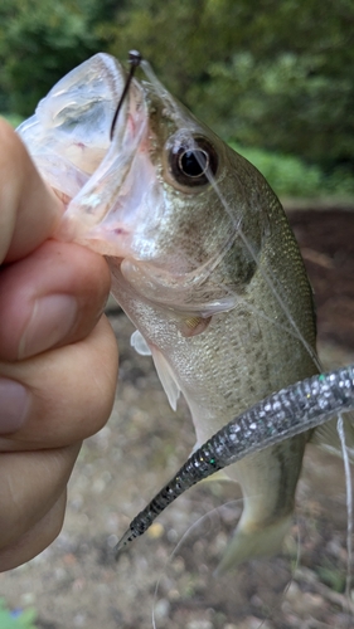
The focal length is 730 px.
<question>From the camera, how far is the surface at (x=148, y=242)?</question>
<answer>15.8 cm</answer>
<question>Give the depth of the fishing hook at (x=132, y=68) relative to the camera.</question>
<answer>14.3 cm</answer>
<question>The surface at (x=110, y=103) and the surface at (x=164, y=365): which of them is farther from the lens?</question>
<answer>the surface at (x=164, y=365)</answer>
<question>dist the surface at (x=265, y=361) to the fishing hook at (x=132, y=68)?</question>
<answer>8.6 cm</answer>
